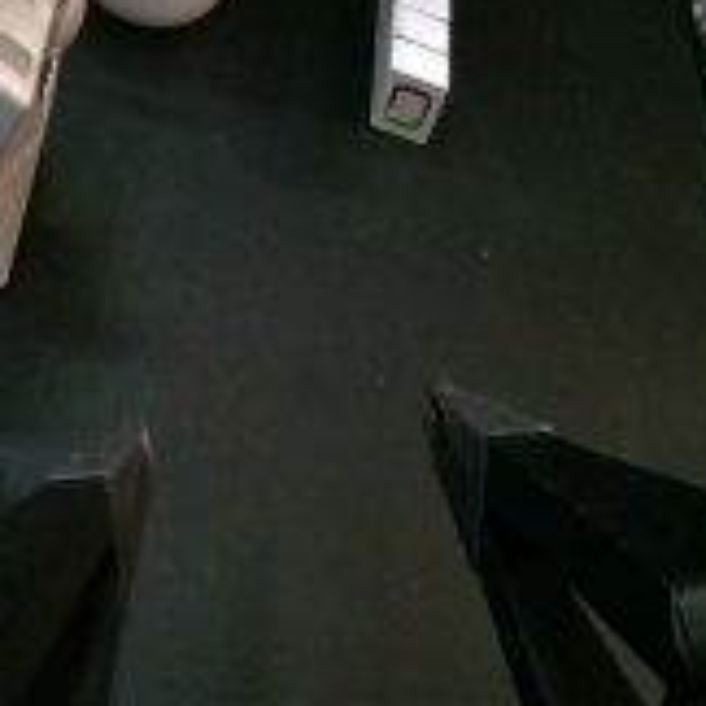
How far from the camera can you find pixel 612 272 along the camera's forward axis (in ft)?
1.41

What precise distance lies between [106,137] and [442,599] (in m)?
0.24

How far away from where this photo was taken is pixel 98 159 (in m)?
0.35

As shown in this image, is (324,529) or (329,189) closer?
(324,529)

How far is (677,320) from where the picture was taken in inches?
17.00

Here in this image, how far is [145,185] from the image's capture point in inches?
13.77

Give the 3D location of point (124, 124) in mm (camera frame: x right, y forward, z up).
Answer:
(-125, 360, 94)

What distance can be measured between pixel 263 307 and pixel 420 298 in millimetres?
88

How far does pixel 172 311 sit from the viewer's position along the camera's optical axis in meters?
0.33

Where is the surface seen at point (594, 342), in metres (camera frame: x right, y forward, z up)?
(0.137, 0.405, 0.005)

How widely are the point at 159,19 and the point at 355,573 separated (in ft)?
0.84

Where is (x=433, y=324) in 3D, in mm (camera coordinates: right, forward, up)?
(43, 376, 12)

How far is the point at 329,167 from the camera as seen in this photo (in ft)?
1.28

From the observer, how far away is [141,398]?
0.31 m

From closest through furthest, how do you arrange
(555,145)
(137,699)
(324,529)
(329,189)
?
1. (137,699)
2. (324,529)
3. (329,189)
4. (555,145)

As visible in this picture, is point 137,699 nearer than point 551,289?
Yes

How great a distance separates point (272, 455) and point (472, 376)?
116 mm

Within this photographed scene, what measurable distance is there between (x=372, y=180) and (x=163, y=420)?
6.50 inches

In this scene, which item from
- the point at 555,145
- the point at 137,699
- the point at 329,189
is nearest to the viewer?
the point at 137,699

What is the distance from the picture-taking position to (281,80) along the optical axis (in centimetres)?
40.4

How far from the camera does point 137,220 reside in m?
0.34

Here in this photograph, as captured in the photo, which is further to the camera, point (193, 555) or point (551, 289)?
point (551, 289)

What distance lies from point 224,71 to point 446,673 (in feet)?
0.89
